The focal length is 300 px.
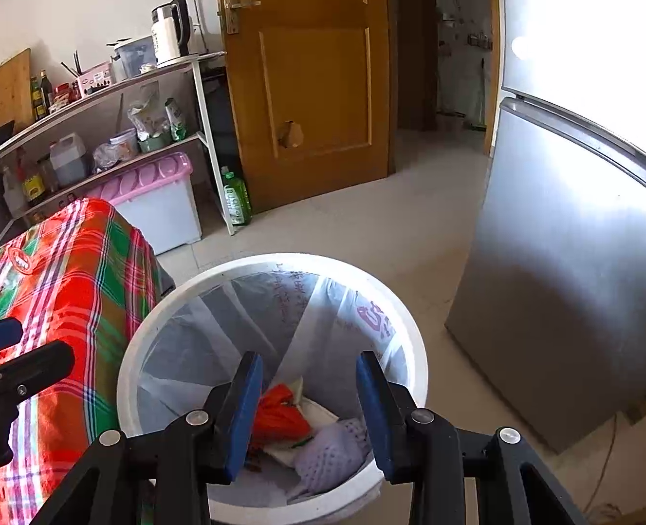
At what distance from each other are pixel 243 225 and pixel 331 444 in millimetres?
1097

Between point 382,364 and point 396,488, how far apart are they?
17.18 inches

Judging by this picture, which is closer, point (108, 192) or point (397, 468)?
point (397, 468)

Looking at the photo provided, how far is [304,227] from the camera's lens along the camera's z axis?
120.9 cm

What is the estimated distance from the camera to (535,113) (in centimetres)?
34.3

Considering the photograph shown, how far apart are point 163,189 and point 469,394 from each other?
1.14 meters

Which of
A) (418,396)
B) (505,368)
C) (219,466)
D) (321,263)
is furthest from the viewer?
(505,368)

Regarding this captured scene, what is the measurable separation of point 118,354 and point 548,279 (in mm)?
611

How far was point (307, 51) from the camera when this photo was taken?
99.8 centimetres

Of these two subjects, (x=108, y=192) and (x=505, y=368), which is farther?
(x=108, y=192)

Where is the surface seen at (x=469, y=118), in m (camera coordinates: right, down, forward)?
(1.599, -1.596, 2.729)

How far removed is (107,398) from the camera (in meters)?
0.17

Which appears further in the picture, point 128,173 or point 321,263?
point 128,173

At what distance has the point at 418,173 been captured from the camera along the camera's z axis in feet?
5.44

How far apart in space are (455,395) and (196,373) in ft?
1.98

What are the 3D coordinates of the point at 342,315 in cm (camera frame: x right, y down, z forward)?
(2.0, 5.1, 29.0)

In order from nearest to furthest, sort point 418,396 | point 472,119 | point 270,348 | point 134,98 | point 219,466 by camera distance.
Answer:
point 219,466
point 418,396
point 270,348
point 134,98
point 472,119

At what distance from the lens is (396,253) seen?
1068 mm

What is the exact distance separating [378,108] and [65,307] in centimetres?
144.6

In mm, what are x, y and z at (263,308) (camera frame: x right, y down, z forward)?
(-63, 48, 314)

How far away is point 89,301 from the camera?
0.21 metres

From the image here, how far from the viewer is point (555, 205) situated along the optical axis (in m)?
0.36

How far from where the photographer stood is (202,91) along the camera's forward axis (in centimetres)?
82.3
